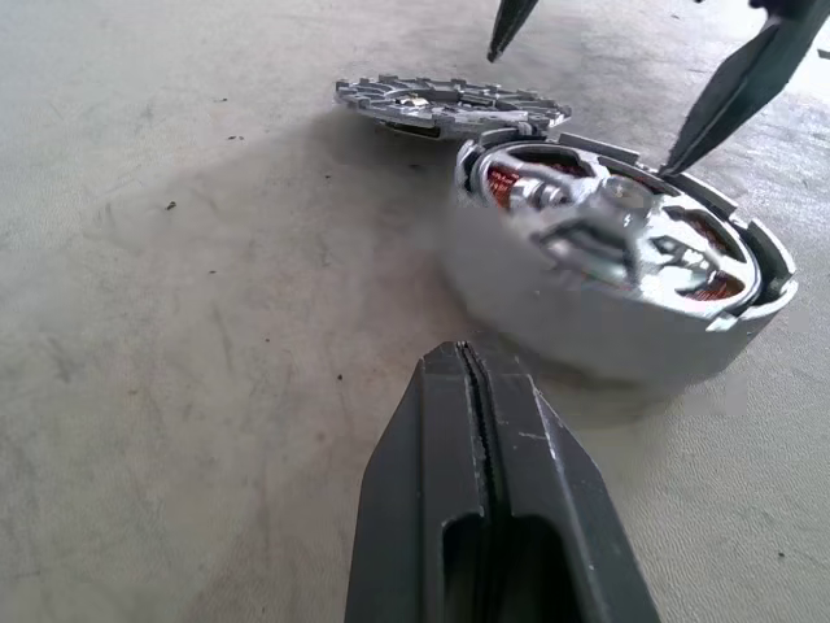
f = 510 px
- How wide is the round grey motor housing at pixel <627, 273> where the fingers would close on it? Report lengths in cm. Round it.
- Roughly 9 cm
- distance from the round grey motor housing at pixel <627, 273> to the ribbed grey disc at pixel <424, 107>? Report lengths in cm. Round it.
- Roughly 11 cm
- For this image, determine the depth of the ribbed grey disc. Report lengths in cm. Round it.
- Roughly 19 cm
